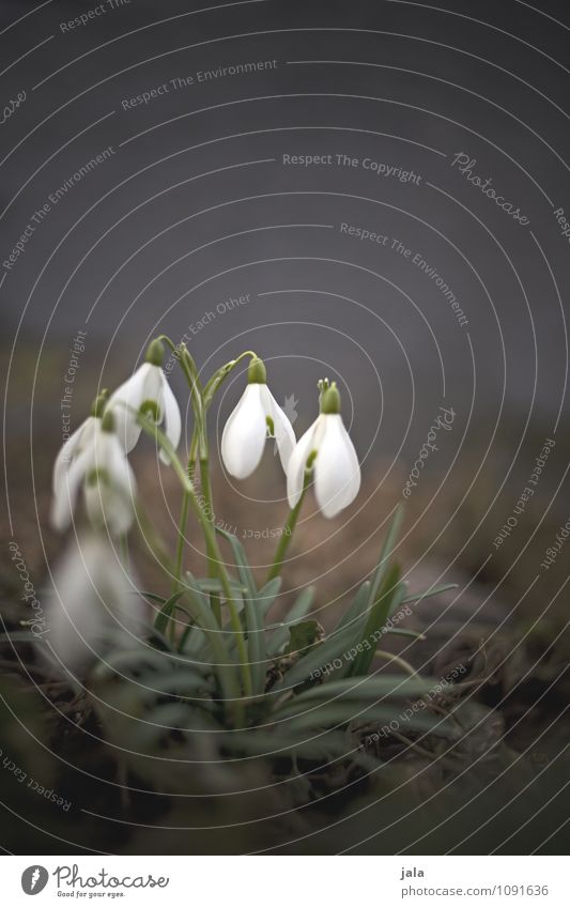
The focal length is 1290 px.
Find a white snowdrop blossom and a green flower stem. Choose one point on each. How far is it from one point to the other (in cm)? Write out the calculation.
White snowdrop blossom: pixel (91, 604), depth: about 28.8 cm
Green flower stem: pixel (209, 544), depth: about 29.0 cm
Gap across the image: about 2.9 cm
Depth gap = 29.0 - 28.8 = 0.2 cm
Straight-line distance = sqrt(gap across the image^2 + depth gap^2) = sqrt(2.9^2 + 0.2^2) = 2.9 cm
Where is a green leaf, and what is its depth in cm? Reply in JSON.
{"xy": [359, 716], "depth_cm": 28.5}
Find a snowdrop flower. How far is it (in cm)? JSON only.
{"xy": [325, 459], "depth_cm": 28.0}
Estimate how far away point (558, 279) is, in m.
0.360
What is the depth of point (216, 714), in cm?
28.6
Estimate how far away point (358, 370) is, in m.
0.361
